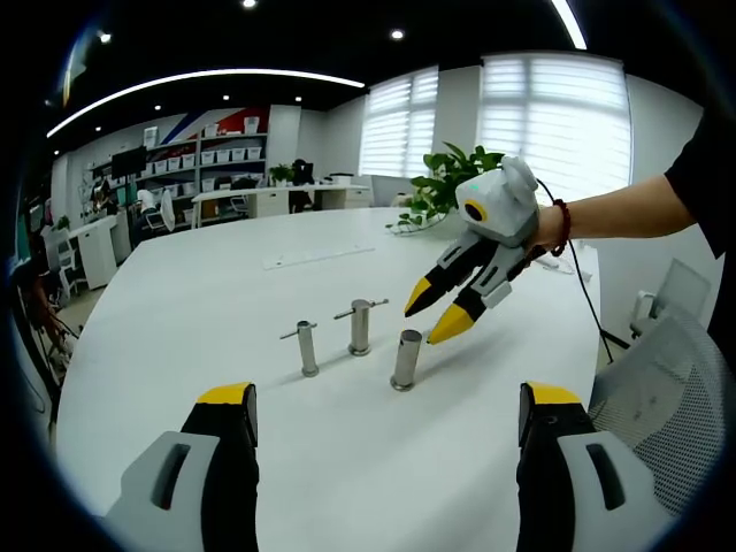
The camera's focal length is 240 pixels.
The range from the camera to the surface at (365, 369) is 253mm.
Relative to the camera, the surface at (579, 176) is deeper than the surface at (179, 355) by 1358mm.
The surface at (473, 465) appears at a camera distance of 149mm.
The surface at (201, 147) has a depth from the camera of 3408mm.
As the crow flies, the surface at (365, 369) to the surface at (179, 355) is 237mm.
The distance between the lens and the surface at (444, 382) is 242mm.
